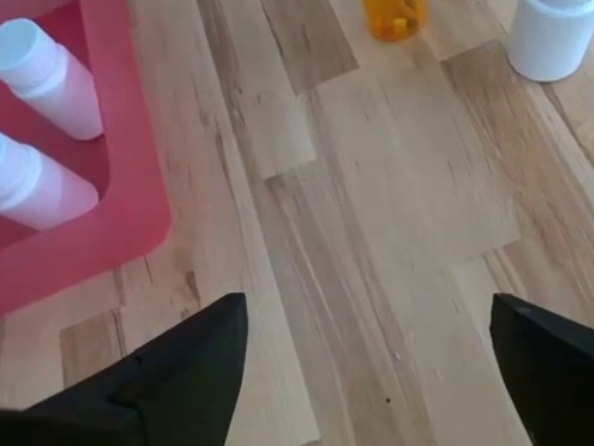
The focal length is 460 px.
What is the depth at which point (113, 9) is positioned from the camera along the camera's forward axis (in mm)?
329

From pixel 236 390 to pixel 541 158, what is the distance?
20.7cm

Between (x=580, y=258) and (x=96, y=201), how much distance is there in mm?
277

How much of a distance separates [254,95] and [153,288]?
13.5 centimetres

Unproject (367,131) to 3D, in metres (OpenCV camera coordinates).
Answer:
(0.042, -0.053, 0.266)

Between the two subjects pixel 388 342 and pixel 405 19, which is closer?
pixel 388 342

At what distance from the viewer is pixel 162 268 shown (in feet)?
0.887

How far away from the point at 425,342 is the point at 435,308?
0.057ft

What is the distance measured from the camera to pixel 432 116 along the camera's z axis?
0.846ft

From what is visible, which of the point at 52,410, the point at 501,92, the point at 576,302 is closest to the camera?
the point at 52,410

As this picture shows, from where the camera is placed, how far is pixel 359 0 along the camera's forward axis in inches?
11.93

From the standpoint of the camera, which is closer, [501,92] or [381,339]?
[381,339]

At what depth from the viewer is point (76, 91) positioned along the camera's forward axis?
28.8 cm

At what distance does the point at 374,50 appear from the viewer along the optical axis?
28.5cm

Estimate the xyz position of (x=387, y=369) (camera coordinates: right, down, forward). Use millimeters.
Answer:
(44, 70, 216)

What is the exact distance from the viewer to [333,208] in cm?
25.5

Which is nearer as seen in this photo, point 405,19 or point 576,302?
point 576,302

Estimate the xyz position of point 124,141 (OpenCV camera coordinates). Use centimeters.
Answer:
(-9.2, -4.4, 25.5)

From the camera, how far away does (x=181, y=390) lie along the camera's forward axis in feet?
0.228

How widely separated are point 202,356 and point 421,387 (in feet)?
0.528

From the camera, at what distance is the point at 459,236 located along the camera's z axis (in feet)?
0.752

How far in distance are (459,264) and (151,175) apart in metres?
0.181

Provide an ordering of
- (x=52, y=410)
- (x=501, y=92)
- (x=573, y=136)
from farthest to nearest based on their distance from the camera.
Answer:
(x=501, y=92) > (x=573, y=136) > (x=52, y=410)
